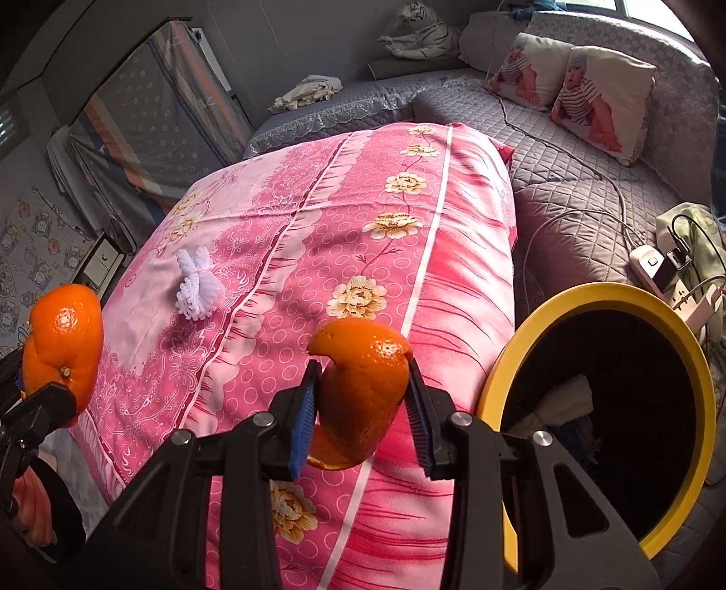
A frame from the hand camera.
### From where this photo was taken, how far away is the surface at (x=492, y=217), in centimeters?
29.8 cm.

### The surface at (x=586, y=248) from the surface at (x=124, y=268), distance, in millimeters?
3385 mm.

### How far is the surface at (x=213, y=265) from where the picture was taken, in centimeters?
35.6 cm.

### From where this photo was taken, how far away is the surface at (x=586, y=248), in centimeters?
33.2 cm.

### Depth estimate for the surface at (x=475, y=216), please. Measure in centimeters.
28.9 cm.

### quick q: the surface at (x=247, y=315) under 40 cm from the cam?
Yes.

